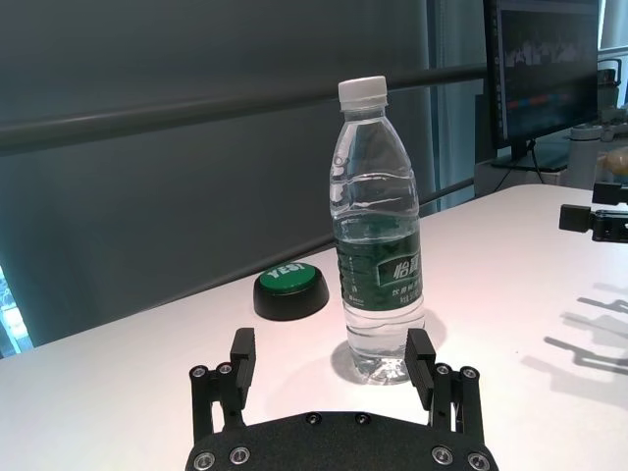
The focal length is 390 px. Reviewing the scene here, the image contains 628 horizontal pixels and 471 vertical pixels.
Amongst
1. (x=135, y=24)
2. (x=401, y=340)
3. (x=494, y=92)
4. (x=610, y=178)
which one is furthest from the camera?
(x=610, y=178)

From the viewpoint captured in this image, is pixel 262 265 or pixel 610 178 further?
pixel 610 178

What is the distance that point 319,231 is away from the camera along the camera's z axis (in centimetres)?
119.2

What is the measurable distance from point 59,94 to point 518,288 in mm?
860

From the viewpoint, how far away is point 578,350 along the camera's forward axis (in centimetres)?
30.0

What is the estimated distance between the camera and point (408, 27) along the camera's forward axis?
4.258 feet

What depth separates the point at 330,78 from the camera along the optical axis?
1142 mm

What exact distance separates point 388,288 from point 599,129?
98.2cm

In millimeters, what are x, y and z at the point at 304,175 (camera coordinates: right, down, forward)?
(-17, -174, 1120)

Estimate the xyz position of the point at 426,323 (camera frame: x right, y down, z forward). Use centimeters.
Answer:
(10.9, 8.3, 36.1)

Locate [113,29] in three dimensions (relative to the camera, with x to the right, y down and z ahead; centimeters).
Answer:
(-40.7, -42.3, 78.5)

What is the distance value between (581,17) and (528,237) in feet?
3.294

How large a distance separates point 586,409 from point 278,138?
3.013 feet

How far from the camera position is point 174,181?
0.903 meters

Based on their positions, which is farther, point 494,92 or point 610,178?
point 610,178

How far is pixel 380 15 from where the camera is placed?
1.211m

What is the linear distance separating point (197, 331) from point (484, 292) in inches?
11.92

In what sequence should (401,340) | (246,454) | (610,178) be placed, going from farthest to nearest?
(610,178)
(401,340)
(246,454)

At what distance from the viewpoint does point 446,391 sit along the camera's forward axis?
0.133m

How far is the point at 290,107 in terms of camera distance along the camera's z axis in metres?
0.828

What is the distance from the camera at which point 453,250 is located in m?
0.506

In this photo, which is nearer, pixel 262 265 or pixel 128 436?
pixel 128 436

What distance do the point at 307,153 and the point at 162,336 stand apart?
79.8 centimetres
